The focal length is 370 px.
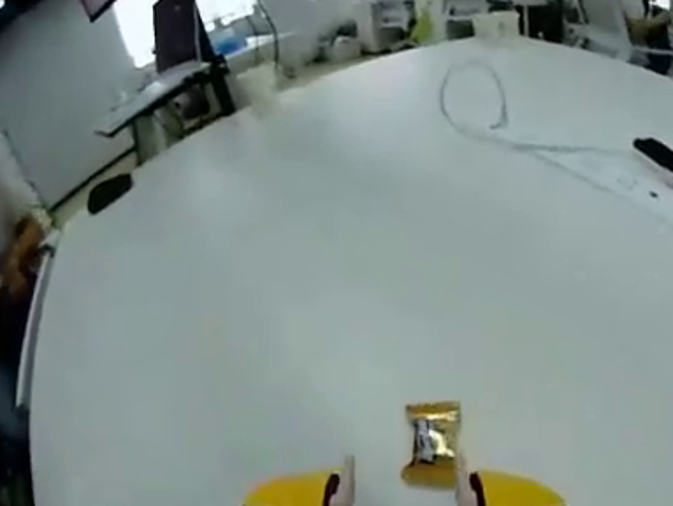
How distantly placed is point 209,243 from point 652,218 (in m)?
0.40

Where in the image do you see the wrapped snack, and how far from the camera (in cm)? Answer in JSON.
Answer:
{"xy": [431, 441], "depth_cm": 15.7}

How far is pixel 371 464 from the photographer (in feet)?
0.53

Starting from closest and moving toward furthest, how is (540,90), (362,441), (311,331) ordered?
(362,441) → (311,331) → (540,90)

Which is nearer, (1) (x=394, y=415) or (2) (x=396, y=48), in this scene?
(1) (x=394, y=415)

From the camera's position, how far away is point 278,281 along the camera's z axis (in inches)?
11.04

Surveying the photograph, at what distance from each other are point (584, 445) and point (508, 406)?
4.6 centimetres

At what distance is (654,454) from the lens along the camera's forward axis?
112 mm

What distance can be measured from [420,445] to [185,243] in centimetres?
30.6

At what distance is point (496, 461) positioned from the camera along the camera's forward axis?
14.4cm

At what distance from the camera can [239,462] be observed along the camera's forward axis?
0.588 ft

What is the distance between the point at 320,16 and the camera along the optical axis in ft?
13.50

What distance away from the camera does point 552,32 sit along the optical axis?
283.0 centimetres

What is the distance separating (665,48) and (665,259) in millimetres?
1837

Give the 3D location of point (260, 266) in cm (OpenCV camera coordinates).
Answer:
(-6.2, 1.0, 30.1)

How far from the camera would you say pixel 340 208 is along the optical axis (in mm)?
333

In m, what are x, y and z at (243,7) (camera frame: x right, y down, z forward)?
(-1.264, -2.993, 3.740)

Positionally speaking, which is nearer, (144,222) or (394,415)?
(394,415)
